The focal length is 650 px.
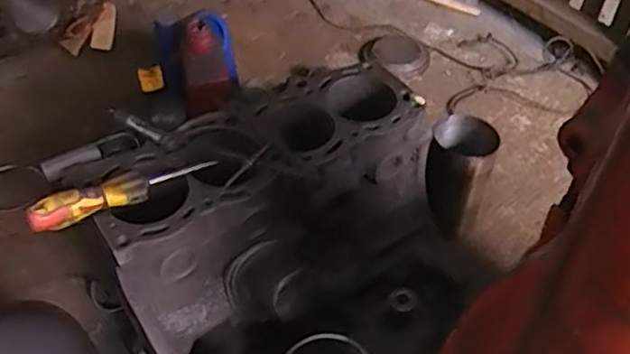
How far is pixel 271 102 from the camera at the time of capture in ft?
2.56

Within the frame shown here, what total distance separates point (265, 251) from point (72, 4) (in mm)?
777

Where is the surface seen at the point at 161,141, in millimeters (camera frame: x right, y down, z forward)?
(-172, -40, 725)

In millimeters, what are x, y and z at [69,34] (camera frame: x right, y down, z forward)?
(-477, -276, 1258)

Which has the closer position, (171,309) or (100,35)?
(171,309)

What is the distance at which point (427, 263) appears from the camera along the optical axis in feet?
2.89

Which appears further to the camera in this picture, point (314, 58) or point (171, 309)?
point (314, 58)

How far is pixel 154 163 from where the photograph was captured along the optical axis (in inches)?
28.55

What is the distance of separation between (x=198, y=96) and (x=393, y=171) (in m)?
0.37

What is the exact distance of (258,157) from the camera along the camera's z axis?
0.70 metres

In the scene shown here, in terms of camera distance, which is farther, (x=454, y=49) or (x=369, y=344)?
(x=454, y=49)

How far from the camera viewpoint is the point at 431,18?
1357 millimetres

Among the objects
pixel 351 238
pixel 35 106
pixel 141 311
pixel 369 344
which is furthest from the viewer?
pixel 35 106

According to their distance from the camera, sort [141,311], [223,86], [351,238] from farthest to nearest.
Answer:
[223,86], [351,238], [141,311]

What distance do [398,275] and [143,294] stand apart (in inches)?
13.71

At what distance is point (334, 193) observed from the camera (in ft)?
2.42

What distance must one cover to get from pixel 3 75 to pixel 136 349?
2.237 ft

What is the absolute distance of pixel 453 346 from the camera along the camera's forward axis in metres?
0.39

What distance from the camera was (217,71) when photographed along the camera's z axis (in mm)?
979

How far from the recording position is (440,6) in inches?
54.64

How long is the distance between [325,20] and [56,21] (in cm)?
53.8

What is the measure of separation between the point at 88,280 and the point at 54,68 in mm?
538

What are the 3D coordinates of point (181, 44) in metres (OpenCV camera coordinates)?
(-0.207, -0.206, 1.010)
